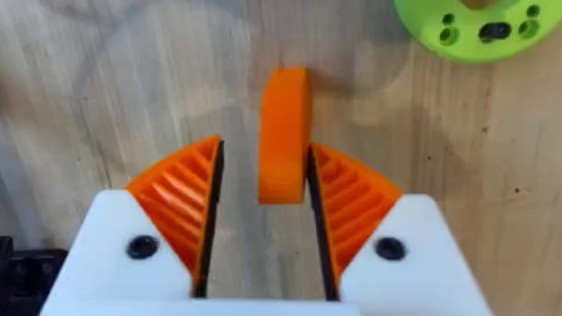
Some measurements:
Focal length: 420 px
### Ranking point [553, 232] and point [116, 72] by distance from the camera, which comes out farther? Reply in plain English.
Comparing point [553, 232] with point [116, 72], the object at greater depth is point [553, 232].

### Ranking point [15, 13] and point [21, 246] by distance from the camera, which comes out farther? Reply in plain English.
Comparing point [15, 13] with point [21, 246], the object at greater depth is point [21, 246].

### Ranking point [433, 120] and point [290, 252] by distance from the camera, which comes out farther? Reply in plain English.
Comparing point [433, 120] with point [290, 252], the object at greater depth is point [290, 252].

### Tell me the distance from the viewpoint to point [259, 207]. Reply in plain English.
The range from the camera to point [259, 207] is 28.8 centimeters.

